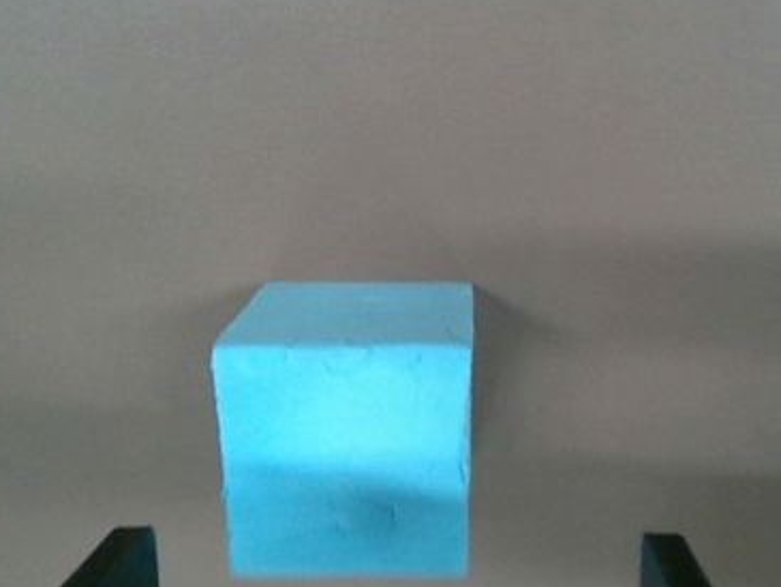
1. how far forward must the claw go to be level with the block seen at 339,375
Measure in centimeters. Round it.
2cm
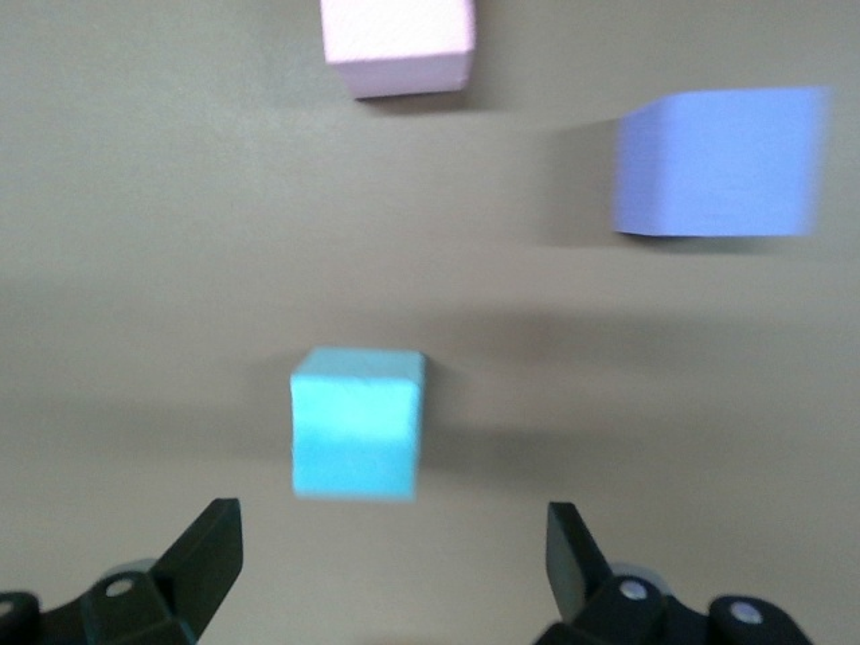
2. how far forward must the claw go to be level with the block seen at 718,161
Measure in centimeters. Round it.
7cm
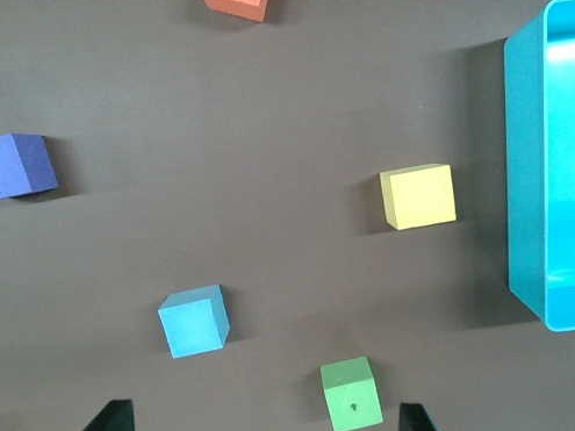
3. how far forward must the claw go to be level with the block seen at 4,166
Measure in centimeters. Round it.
32cm
